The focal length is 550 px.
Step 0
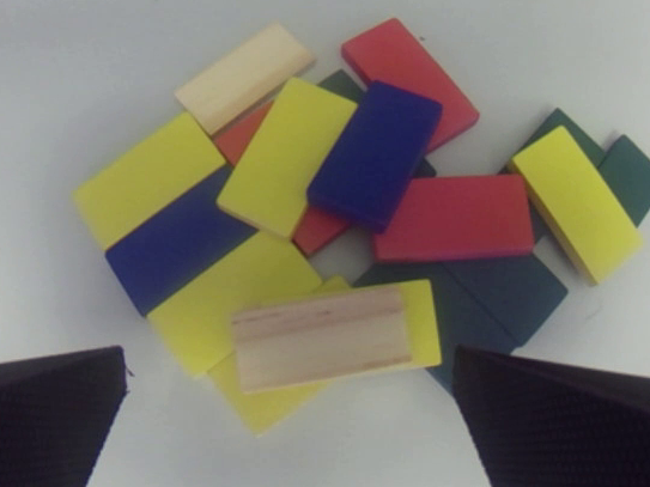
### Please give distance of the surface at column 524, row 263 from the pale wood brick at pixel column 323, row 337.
~5.8 centimeters

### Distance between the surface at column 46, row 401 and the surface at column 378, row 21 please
~14.6 centimeters

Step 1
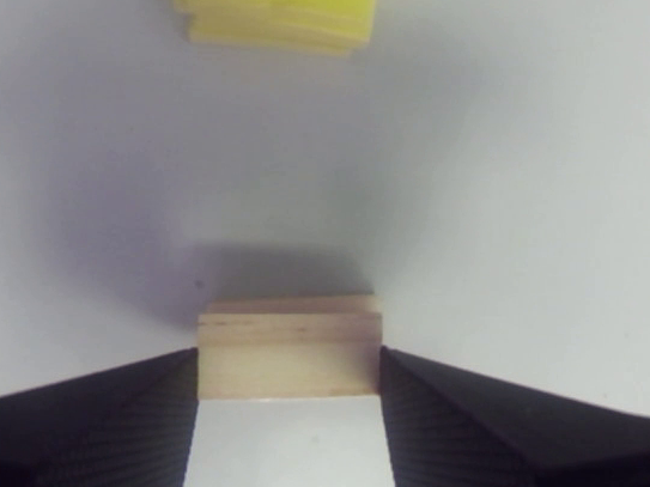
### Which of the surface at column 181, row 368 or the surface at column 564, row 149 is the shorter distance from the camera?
The surface at column 181, row 368

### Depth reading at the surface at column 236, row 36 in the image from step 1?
~13.0 centimeters

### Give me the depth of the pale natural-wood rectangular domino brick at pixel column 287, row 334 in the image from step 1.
~14.4 centimeters

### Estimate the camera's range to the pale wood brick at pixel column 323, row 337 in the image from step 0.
~12.5 centimeters

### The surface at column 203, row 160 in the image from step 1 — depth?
~13.3 centimeters

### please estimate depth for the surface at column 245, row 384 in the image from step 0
~12.2 centimeters

